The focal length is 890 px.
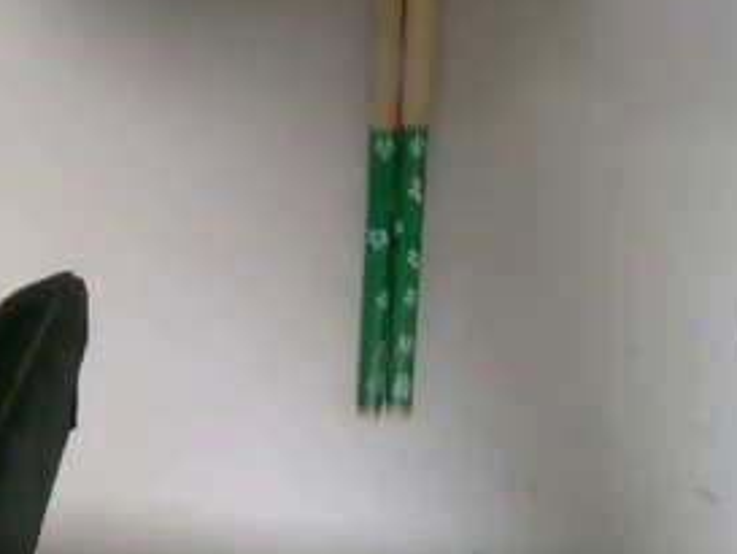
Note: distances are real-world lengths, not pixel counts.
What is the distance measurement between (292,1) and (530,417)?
0.119m

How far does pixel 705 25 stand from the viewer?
0.201 metres

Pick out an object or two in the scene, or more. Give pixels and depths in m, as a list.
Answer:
- chopsticks [400,141]: 0.211 m

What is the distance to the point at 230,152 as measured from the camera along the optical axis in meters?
0.216

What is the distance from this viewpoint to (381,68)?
0.672 ft

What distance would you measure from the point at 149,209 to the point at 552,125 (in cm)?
9.9

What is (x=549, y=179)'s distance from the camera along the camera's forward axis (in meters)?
0.213

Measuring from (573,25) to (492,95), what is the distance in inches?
0.92

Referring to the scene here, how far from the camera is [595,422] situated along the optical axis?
23.1 cm

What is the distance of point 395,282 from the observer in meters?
0.222

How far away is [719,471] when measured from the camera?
0.233 m

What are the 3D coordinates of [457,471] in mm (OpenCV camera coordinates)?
(24, 53, 239)

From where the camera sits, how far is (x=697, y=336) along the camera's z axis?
0.222 metres

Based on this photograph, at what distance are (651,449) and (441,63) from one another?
0.114 metres

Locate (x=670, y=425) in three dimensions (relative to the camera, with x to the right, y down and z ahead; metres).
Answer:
(0.079, 0.039, 0.230)
